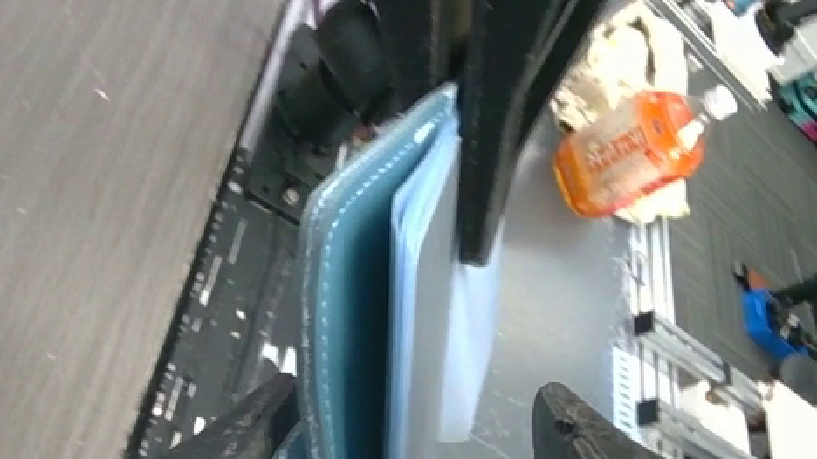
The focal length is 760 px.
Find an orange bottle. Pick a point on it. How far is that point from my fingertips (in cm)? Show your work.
Where the fingertips would meet: at (414, 386), depth ≈ 14.9 cm
Orange bottle: at (641, 150), depth ≈ 79.6 cm
Forward = object depth - fingertip depth = 79.6 - 14.9 = 64.7 cm
Right of the fingertips ≈ 22.9 cm
Down from the fingertips ≈ -17.1 cm
Distance = √(forward² + right² + down²) = √(64.7² + 22.9² + (-17.1)²) = 70.7 cm
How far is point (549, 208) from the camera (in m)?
0.847
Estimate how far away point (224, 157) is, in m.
0.572
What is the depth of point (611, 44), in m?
0.905
